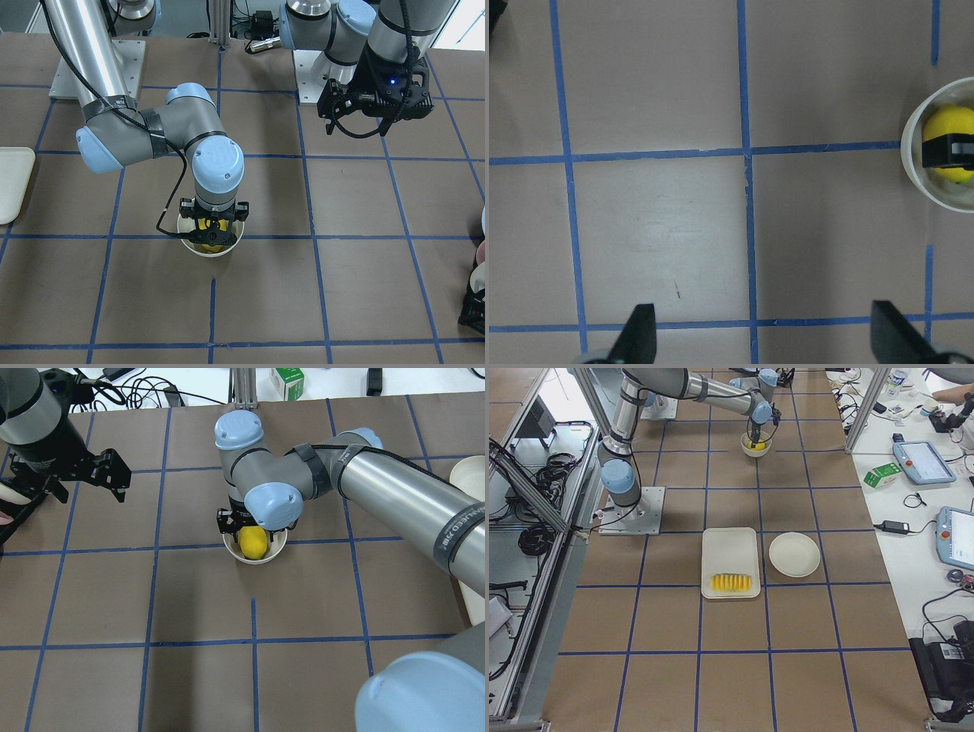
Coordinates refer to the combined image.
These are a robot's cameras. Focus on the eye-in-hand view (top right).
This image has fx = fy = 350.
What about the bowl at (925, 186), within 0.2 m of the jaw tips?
No.
